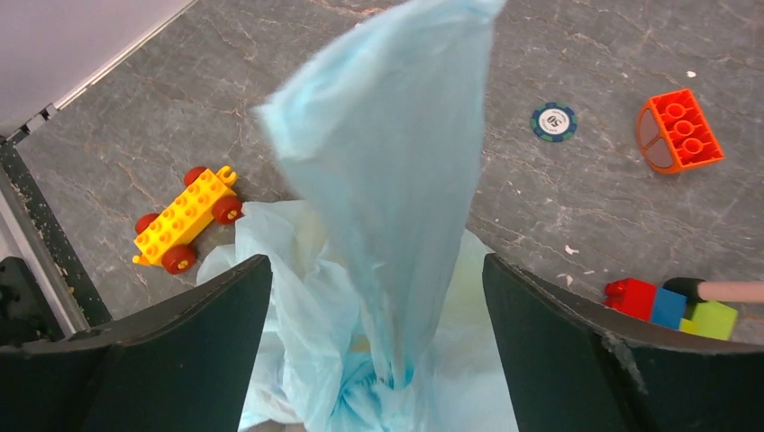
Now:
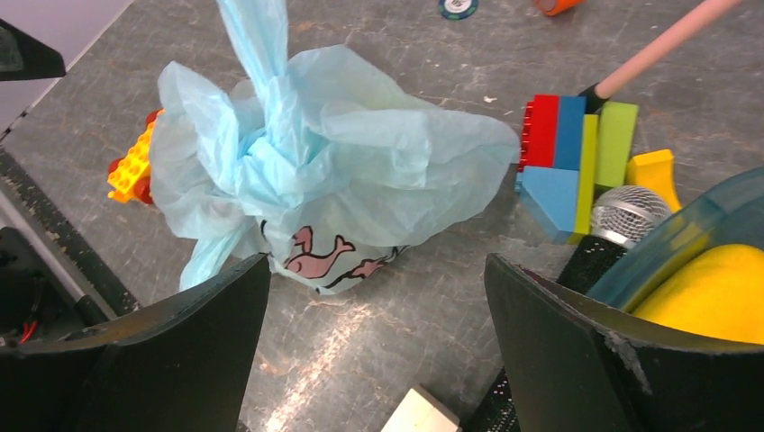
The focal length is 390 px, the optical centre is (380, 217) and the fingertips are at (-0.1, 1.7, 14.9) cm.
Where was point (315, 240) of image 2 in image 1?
out of view
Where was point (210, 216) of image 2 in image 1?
[269, 404]
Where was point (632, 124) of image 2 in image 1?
[730, 329]
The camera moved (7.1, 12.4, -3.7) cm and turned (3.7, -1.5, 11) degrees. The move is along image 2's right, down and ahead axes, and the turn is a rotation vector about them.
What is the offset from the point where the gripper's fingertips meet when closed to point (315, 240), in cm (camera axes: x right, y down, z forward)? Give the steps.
Same point in image 1: out of view, so can't triangulate
Estimated depth ≈ 23.9 cm
Right of the camera = (x − centre x) × depth / focal length = (315 − 380) × 23.9 / 390 = -4.0 cm
Down from the camera = (y − centre y) × depth / focal length = (240 − 217) × 23.9 / 390 = 1.4 cm
Offset = (right, down, depth) − fingertips = (-4.0, 1.4, 23.9) − (-0.1, 1.7, 14.9) = (-3.9, -0.3, 9.0) cm
Between the fingers? no
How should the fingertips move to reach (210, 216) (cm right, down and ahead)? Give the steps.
Same point in image 1: (269, 404)
Lens distortion: small
Without the rotation = (269, 404) rotated by (-3.7, 1.5, -11) degrees = (317, 452)
Parallax in y = 452 − 216 = 236 px
Pixels from centre = 452 − 217 = 235 px
Depth = (focal length × move down − pixels from centre × move ahead) / parallax = (390 × 12.4 − 235 × (-3.7)) / 236 = (4836 − (-869.5)) / 236 = 5705.5 / 236 = 24.2 cm
Right of the camera = (x − centre x) × depth / focal length = (210 − 380) × 24.2 / 390 = -10.5 cm
Down from the camera = (y − centre y) × depth / focal length = (216 − 217) × 24.2 / 390 = -0.1 cm
Offset = (right, down, depth) − fingertips = (-10.5, -0.1, 24.2) − (-0.1, 1.7, 14.9) = (-10.4, -1.8, 9.3) cm
Between the fingers? no
